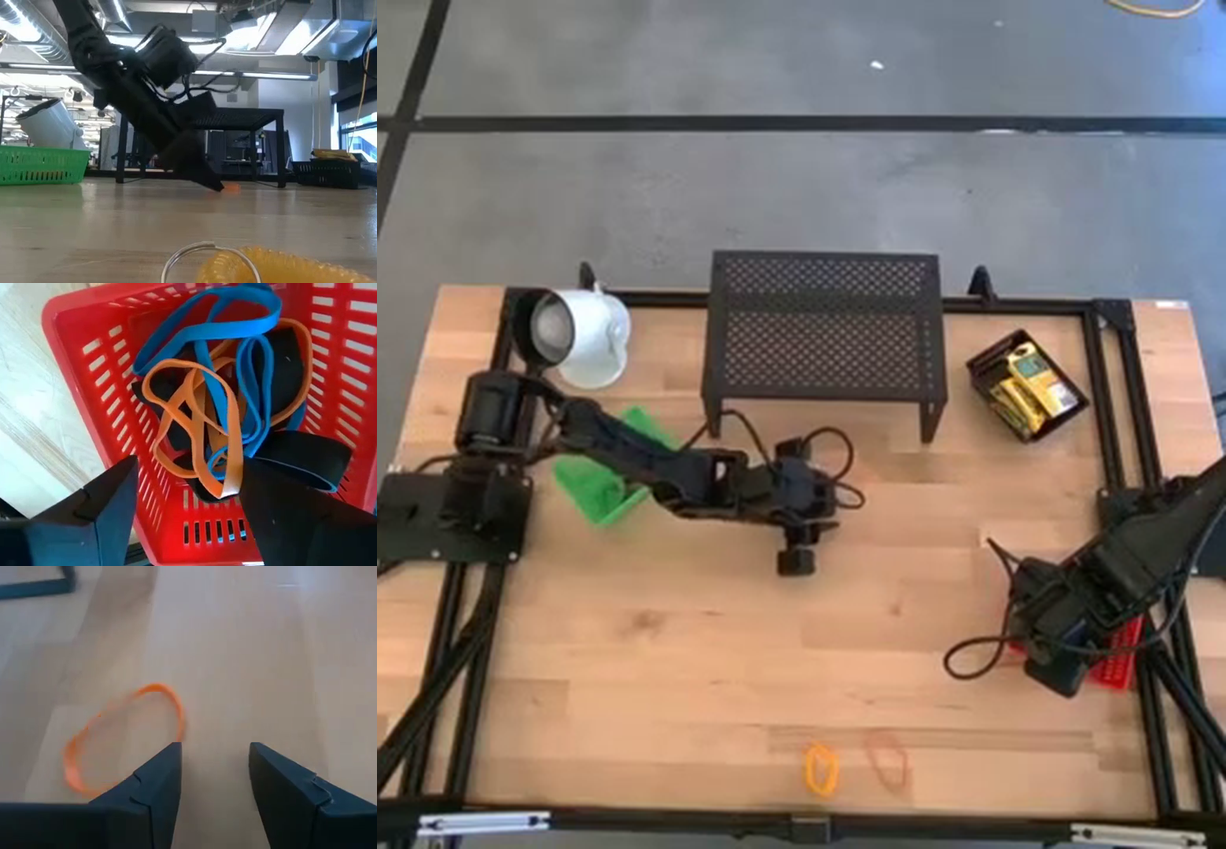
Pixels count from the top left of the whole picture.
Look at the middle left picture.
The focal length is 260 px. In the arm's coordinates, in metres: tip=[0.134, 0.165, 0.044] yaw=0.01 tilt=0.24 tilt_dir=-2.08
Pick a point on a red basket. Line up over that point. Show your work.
Red basket: at (80, 385)
Going straight down, the gripper lands at: (192, 437)
Offset right in the picture: about -0.044 m
Offset up in the picture: about 0.034 m
Picture right, in the arm's axes = (cos(yaw), sin(yaw)) = (cos(0.01), sin(0.01)) = (1.000, 0.010)
Picture up, in the arm's axes = (-sin(yaw), cos(yaw)) = (-0.010, 1.000)
Move = offset right * picture right + offset up * picture up = -0.044 * (1.000, 0.010) + 0.034 * (-0.010, 1.000) = (-0.044, 0.034) m
Target = tip + move = (0.134, 0.165) + (-0.044, 0.034) = (0.090, 0.199) m
Distance to move = sqrt((-0.044)^2 + 0.034^2) = 0.056 m
Already lined up (within 0.02 m)? 0.056 >= 0.02, so no
